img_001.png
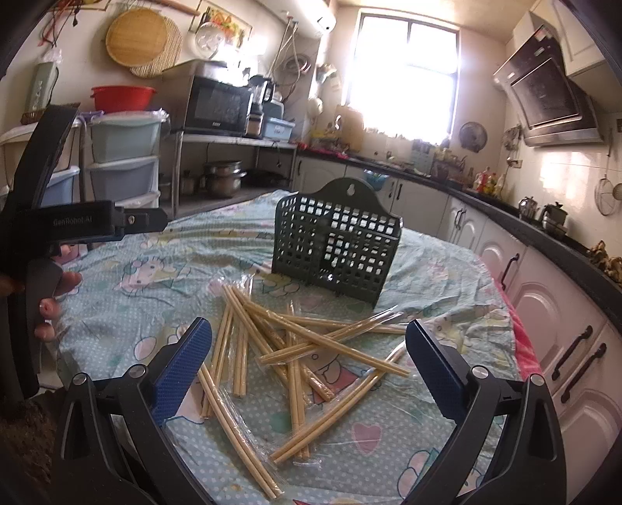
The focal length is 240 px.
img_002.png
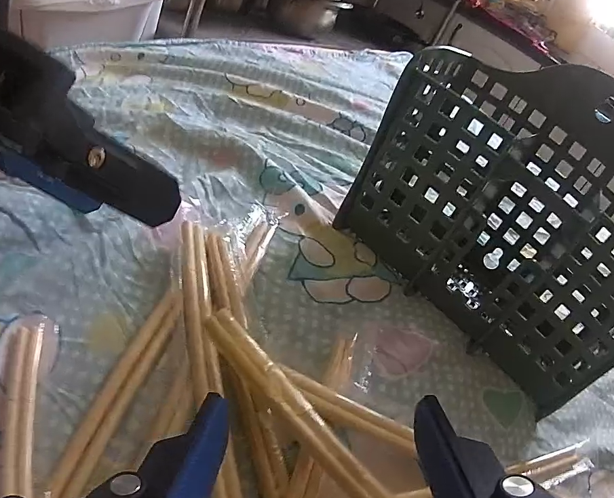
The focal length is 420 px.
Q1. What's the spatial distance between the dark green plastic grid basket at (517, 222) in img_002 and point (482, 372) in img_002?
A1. I get 8.2 cm.

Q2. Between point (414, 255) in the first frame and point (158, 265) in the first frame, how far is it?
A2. The distance is about 54.2 cm.

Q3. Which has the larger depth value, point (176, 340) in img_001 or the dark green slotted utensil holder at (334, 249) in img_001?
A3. The more distant is the dark green slotted utensil holder at (334, 249) in img_001.

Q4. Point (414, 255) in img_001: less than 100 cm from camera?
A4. yes

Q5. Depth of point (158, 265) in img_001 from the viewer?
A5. It's roughly 33.0 cm from the lens.

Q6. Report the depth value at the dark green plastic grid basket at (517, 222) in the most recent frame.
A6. 18.4 cm.

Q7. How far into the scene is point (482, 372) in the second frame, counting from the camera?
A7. The depth is 20.1 cm.

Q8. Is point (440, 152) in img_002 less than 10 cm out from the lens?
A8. no

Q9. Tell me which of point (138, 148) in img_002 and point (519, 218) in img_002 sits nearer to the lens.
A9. Point (519, 218) in img_002, I think.

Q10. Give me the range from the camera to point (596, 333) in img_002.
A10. Somewhere near 16.4 cm.

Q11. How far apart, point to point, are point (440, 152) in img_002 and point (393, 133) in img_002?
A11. Somewhere around 2.7 cm.

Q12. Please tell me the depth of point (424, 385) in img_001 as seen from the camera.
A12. Somewhere near 20.7 cm.

